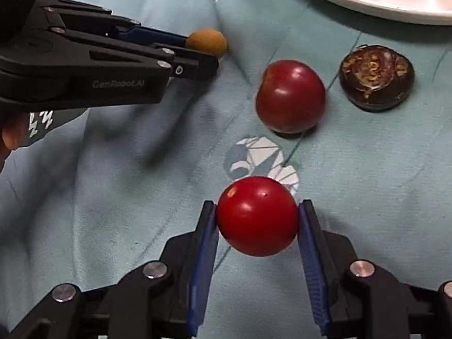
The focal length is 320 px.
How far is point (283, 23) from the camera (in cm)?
21.7
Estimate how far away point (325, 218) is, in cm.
15.6
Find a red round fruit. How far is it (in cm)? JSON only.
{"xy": [257, 211], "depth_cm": 10.7}
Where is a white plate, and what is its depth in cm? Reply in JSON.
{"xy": [424, 0], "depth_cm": 19.2}
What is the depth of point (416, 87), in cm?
17.2
